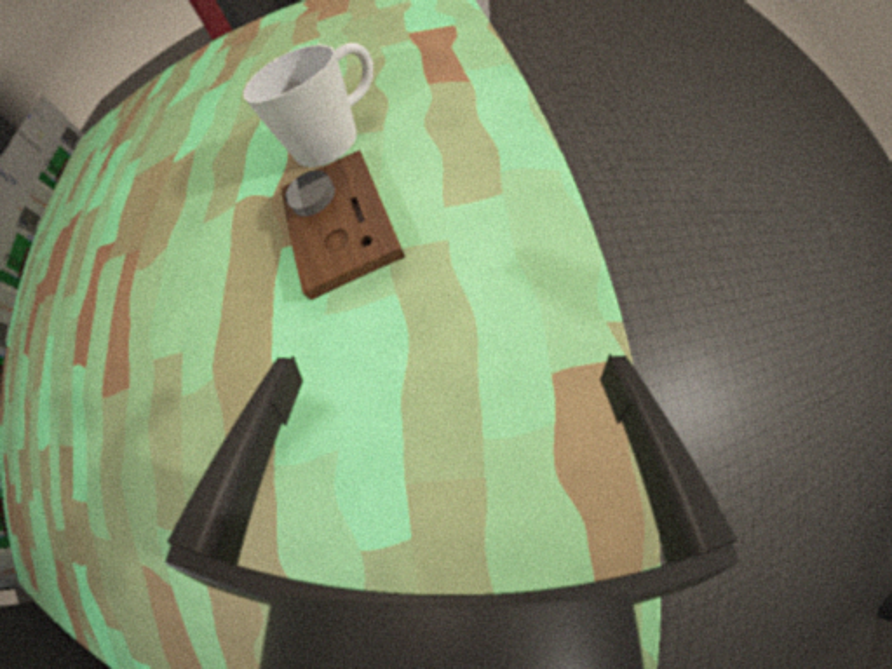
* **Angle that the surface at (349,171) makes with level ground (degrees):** 0
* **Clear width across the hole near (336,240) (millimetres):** 18
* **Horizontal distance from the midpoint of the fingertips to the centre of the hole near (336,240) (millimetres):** 132
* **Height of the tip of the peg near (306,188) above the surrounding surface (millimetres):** 11
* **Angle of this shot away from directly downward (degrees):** 17
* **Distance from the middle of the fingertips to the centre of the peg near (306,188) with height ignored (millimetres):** 181
